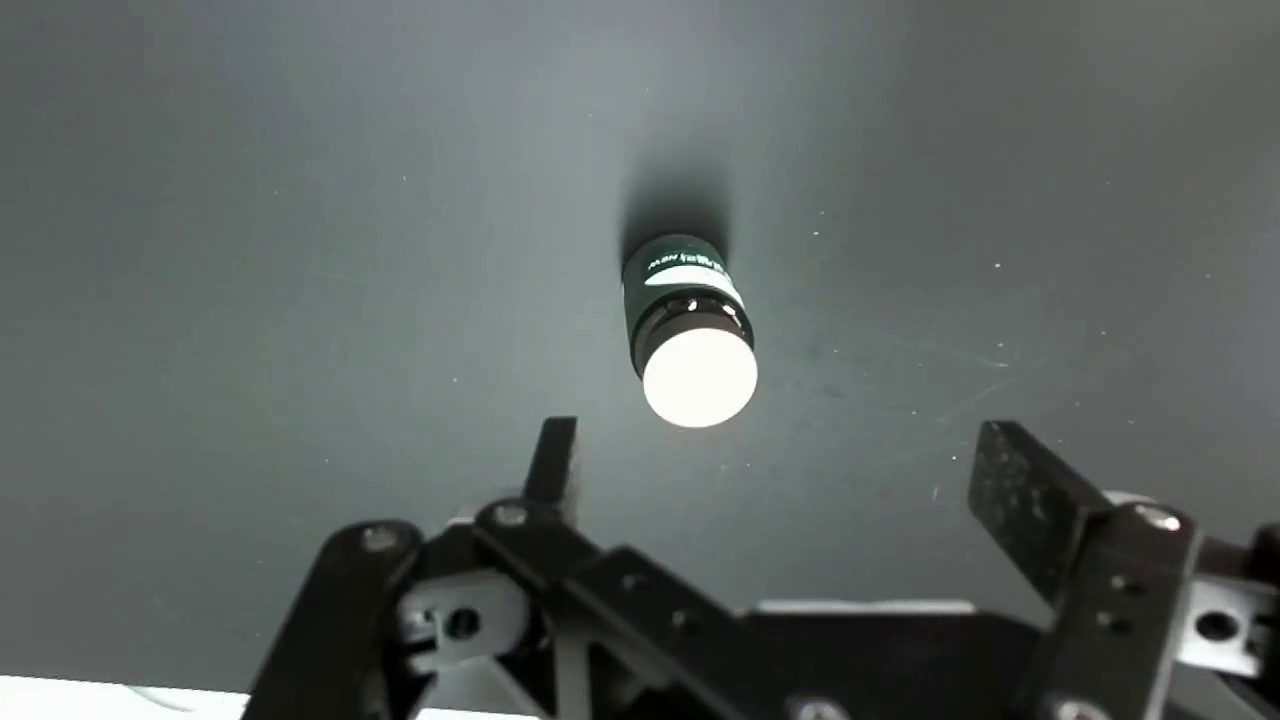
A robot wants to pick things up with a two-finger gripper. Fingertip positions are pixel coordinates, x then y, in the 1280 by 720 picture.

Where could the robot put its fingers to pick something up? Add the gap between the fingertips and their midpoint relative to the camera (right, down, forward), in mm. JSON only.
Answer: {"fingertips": [[612, 365], [771, 323]], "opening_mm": 83, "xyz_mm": [24, -10, 371]}

